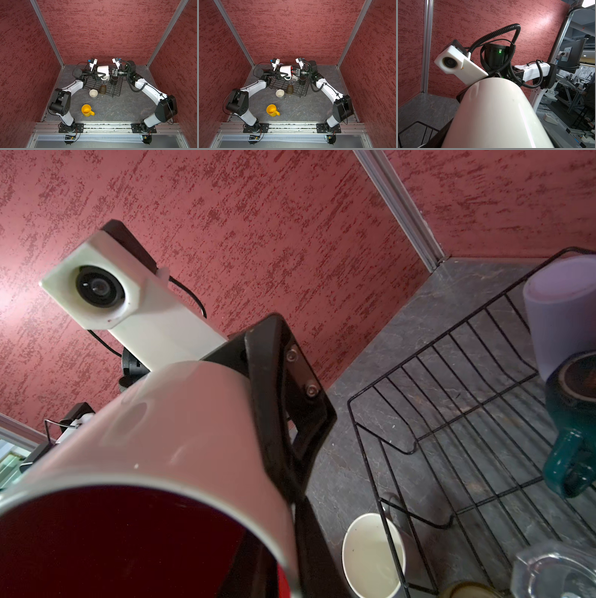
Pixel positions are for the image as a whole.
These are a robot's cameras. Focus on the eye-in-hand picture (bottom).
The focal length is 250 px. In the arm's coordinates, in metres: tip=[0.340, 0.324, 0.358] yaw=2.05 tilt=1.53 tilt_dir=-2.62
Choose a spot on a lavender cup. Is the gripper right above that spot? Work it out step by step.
Lavender cup: pixel (578, 302)
Where the gripper would land: (275, 510)
Gap right in the image ≈ 0.216 m
Gap up in the image ≈ 0.172 m
Image right, in the arm's axes = (cos(yaw), sin(yaw)) = (cos(2.05), sin(2.05)) = (-0.461, 0.887)
Image up, in the arm's axes = (-sin(yaw), cos(yaw)) = (-0.887, -0.461)
Move = gap right × image right + gap up × image up = 0.216 × (-0.461, 0.887) + 0.172 × (-0.887, -0.461) = (-0.252, 0.112) m
Goal = tip + move = (0.340, 0.324) + (-0.252, 0.112) = (0.088, 0.436) m
Length of the move = √((-0.252)² + 0.112²) = 0.276 m
Lined up (within 0.02 m)? 0.276 ≥ 0.02, so no
